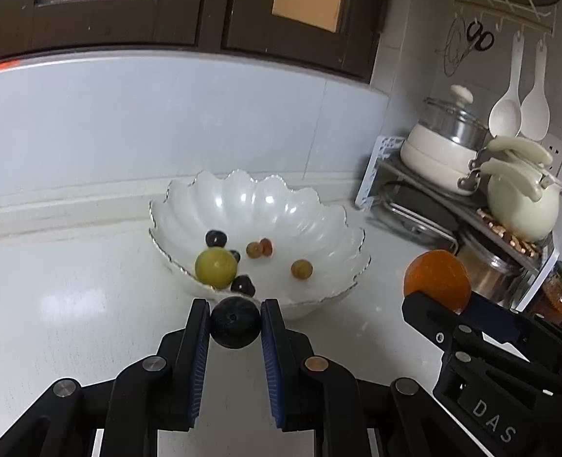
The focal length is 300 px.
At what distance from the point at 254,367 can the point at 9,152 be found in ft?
1.386

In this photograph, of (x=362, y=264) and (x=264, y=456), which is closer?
(x=264, y=456)

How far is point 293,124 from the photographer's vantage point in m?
0.502

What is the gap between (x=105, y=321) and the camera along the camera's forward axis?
0.878ft

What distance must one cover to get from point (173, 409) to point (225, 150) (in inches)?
17.49

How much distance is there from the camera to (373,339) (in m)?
0.342

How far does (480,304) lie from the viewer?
15.2cm

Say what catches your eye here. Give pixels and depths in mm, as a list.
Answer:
- white countertop (18, 329): 213 mm
- dark round fruit (235, 328): 112 mm

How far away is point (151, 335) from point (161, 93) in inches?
12.30

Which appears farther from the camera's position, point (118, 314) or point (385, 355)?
point (385, 355)

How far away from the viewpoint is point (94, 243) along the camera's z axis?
359 millimetres

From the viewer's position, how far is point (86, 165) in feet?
1.162

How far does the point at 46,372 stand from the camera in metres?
0.193

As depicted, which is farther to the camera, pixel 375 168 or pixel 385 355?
pixel 375 168

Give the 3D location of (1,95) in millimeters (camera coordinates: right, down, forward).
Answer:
(-349, -178, 226)

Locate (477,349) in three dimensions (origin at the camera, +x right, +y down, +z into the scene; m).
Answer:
(0.083, 0.048, 0.096)

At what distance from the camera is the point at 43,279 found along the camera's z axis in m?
0.280

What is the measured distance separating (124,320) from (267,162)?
1.166 feet
